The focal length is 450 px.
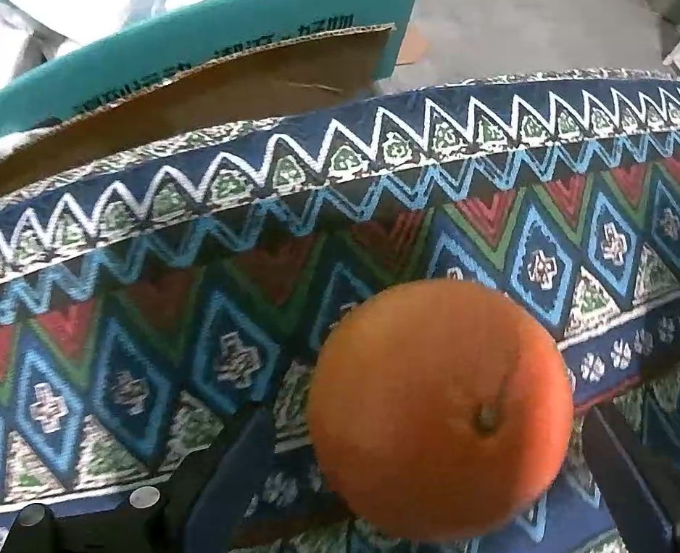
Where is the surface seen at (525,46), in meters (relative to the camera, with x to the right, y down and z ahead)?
(0.336, -0.447, 0.717)

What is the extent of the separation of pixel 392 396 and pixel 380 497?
2.3cm

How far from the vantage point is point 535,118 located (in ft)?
0.481

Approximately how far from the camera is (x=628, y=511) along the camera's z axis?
6.7 centimetres

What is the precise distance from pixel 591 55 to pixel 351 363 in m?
0.946

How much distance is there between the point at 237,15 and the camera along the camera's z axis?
0.218 metres

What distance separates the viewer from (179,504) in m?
0.072

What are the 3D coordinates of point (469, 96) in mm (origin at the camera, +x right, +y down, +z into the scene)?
(44, -65, 146)

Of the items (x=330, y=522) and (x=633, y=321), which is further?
(x=633, y=321)

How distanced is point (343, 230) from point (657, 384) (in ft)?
0.444

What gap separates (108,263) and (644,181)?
0.205 meters

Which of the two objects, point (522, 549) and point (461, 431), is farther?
point (522, 549)

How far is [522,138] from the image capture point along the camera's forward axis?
5.70 inches

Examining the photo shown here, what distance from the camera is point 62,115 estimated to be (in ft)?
0.717

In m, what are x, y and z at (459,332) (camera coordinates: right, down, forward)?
(0.024, 0.012, 0.089)

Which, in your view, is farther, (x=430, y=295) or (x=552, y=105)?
(x=552, y=105)

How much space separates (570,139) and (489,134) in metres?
0.037

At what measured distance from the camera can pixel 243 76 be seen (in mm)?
261

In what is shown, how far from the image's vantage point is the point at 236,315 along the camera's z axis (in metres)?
0.129

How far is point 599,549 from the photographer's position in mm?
120

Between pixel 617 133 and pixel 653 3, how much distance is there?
121.4 cm

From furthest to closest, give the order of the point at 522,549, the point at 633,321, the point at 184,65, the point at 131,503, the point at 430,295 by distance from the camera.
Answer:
the point at 184,65 → the point at 633,321 → the point at 522,549 → the point at 430,295 → the point at 131,503

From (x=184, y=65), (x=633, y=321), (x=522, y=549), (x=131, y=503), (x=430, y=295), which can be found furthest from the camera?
(x=184, y=65)
